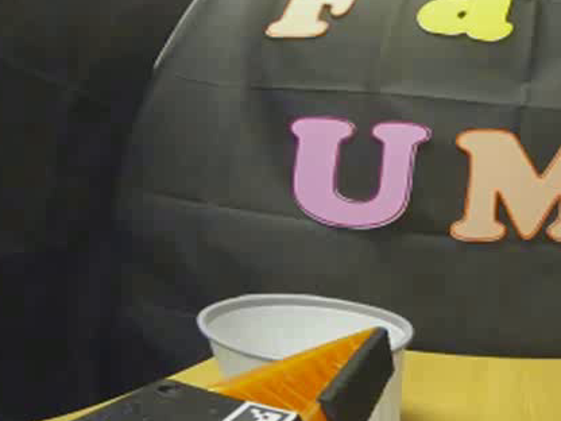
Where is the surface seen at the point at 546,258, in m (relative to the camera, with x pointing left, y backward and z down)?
(-0.460, -0.645, 0.110)

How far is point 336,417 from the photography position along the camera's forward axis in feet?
0.311

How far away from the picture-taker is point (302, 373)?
109mm

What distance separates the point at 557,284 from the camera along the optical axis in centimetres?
63.8

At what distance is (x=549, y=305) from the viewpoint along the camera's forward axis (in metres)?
0.647

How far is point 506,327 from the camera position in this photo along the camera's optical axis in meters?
0.688

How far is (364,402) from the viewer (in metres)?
0.113

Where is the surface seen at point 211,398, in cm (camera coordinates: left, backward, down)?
(2.1, -8.8, 4.6)

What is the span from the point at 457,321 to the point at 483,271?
0.404 feet

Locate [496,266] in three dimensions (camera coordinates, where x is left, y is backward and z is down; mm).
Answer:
(-379, -690, 123)

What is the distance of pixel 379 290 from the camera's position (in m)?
0.797

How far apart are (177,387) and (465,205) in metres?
0.722

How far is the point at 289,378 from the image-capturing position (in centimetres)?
10.5

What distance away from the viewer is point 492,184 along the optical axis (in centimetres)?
69.1
